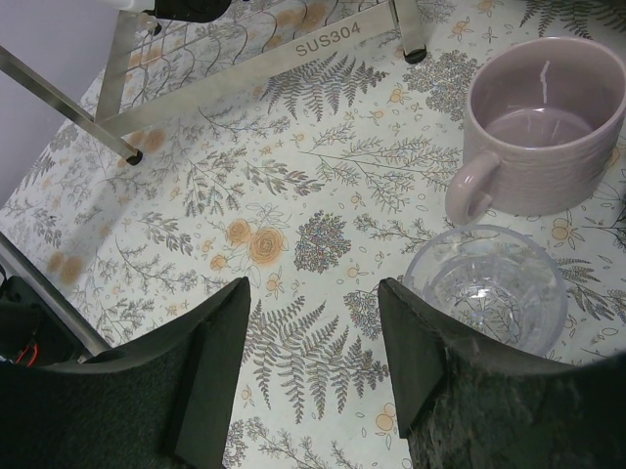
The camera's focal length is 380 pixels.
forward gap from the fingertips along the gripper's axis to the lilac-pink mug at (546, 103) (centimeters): 18.8
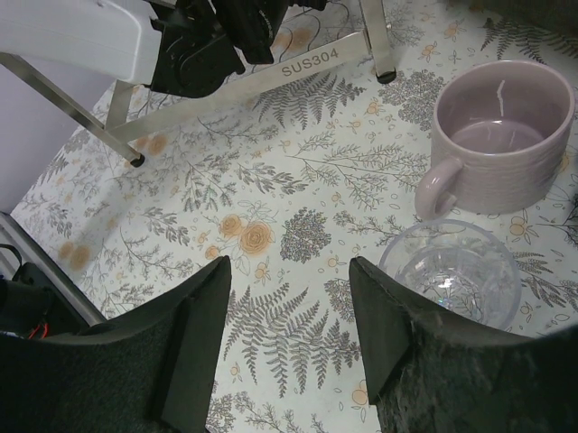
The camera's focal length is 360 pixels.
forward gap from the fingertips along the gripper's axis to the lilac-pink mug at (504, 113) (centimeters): 18.7
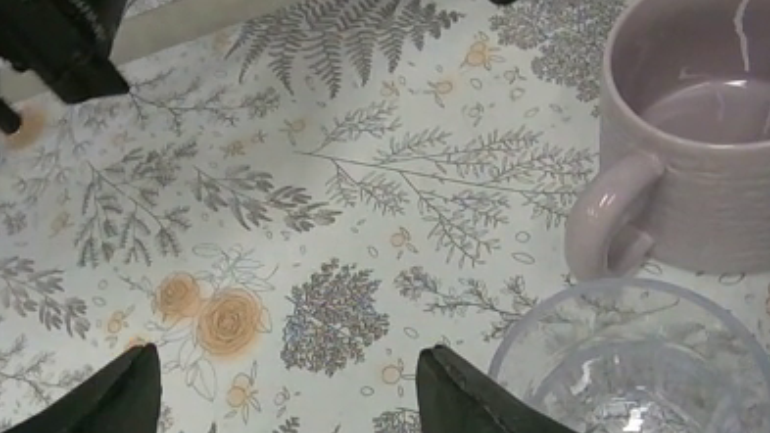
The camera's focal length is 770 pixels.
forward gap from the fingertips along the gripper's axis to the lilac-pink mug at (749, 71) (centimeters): 19.2
